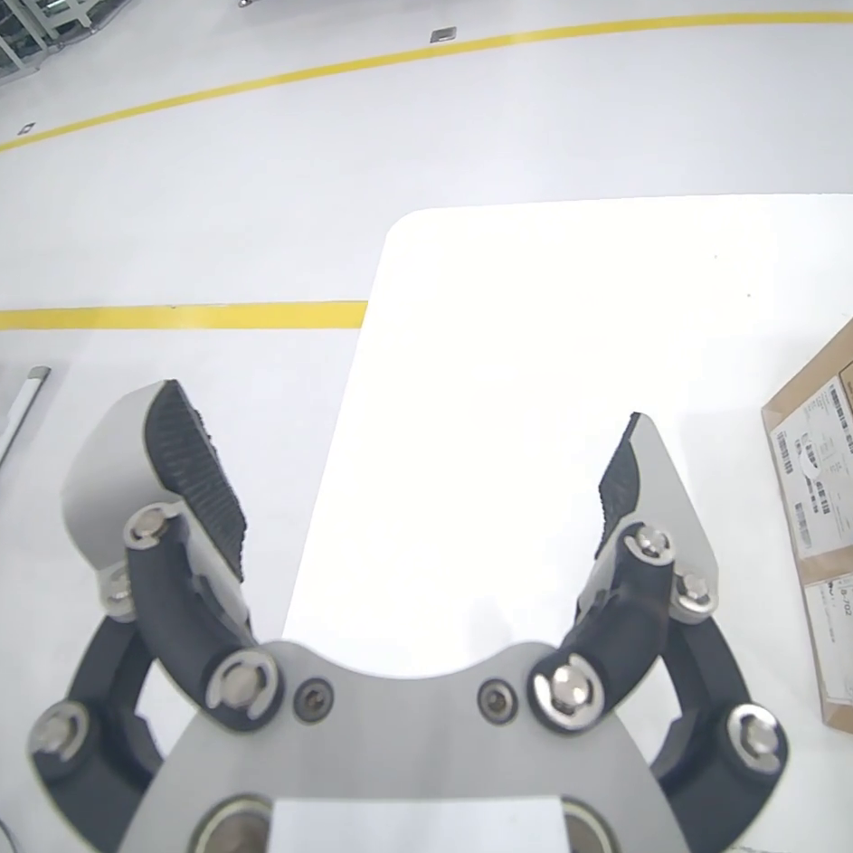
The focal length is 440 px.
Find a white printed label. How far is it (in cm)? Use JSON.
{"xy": [834, 509], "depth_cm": 26.1}
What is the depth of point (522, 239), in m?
0.498
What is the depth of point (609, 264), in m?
0.458
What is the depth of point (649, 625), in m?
0.073
